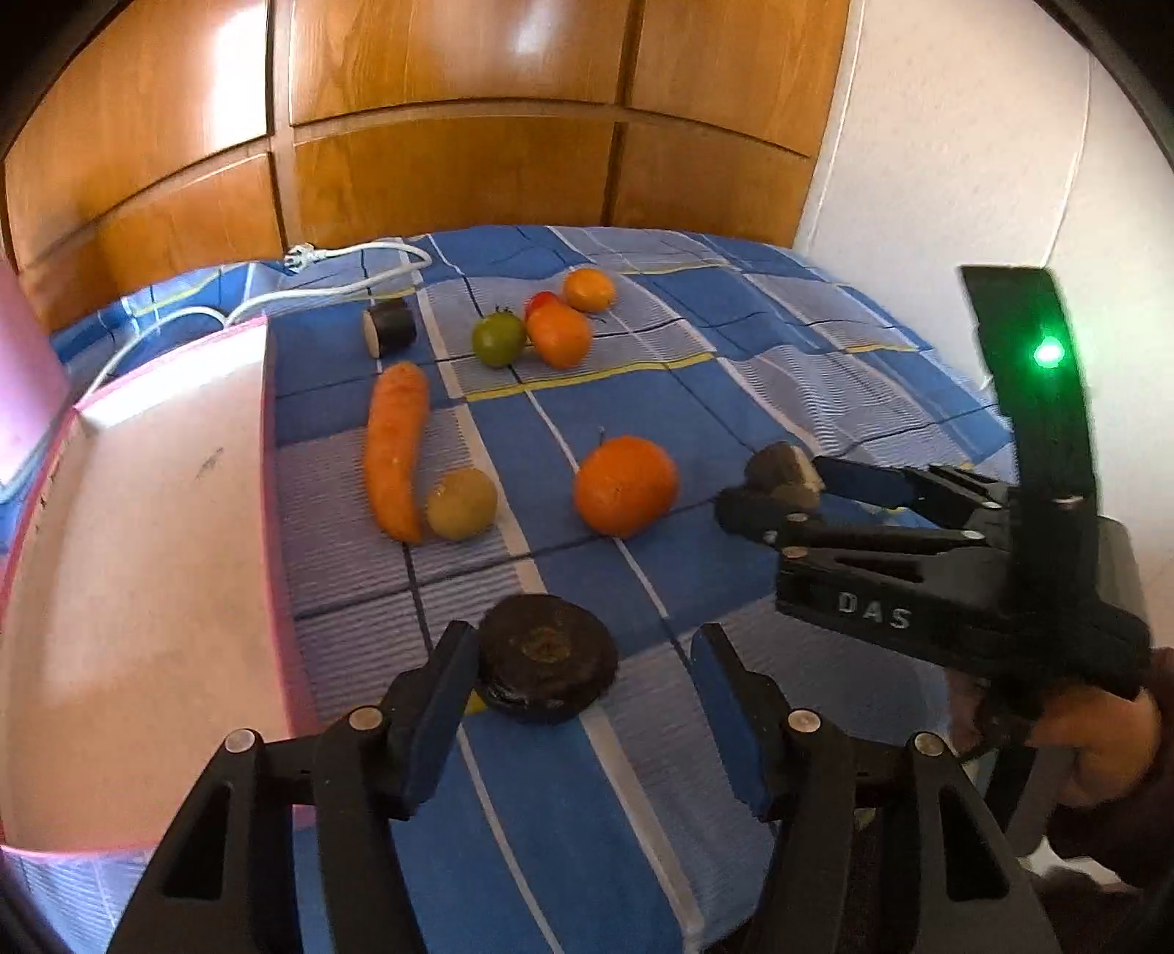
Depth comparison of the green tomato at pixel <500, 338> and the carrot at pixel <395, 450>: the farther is the green tomato.
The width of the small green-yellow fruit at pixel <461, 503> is 2.9 cm.
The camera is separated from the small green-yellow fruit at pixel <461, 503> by 16.0 cm.
